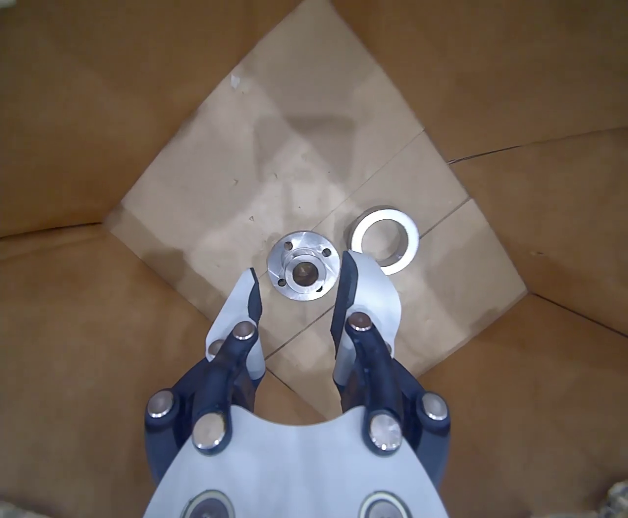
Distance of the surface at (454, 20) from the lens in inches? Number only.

3.5

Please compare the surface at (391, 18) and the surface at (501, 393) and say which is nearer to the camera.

surface at (391, 18)

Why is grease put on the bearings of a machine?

Grease reduces friction and wear between the moving parts.

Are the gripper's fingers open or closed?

Open

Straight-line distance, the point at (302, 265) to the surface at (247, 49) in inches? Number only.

6.0

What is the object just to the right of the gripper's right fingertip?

It is a plain, light silver ring with a large open centre.

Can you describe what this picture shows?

A two-fingered gripper is held over two round metal parts lying at the bottom of what looks like a brown cardboard box.

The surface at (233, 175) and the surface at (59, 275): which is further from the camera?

surface at (233, 175)

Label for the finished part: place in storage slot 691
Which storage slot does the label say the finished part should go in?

The finished part should go in storage slot 691.

